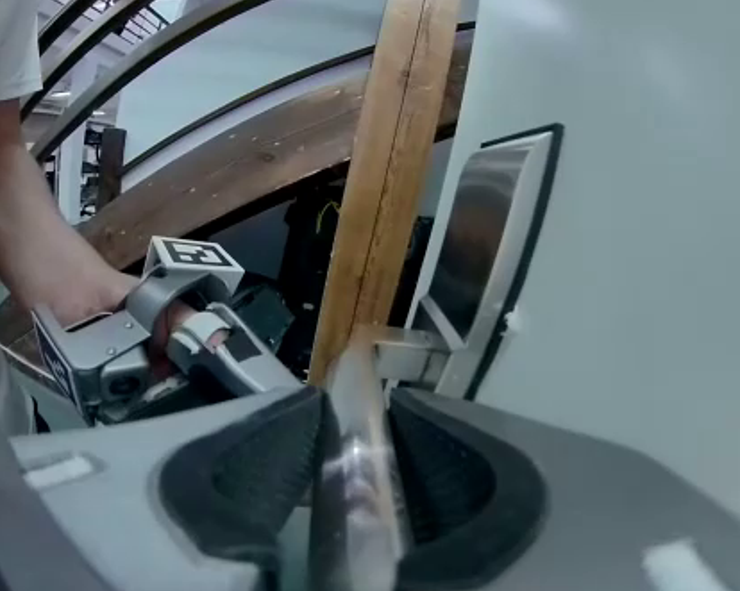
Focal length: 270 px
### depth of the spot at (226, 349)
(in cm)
14.5

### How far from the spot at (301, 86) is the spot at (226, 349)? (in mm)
1954

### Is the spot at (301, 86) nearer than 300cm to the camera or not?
yes

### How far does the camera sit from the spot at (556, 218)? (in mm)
88

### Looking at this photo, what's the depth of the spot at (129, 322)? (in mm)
121

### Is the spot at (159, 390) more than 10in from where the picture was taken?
no

